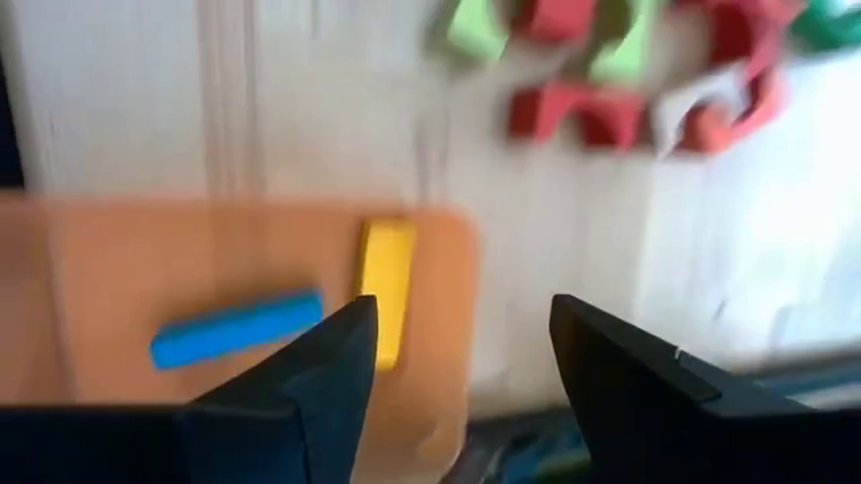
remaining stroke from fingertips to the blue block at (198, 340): 7.7 cm
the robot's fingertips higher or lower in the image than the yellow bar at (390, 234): lower
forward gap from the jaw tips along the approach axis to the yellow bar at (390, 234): 11.4 cm
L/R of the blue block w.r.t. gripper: left
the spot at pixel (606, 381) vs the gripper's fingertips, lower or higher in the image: lower
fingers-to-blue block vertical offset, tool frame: down: 5.8 cm
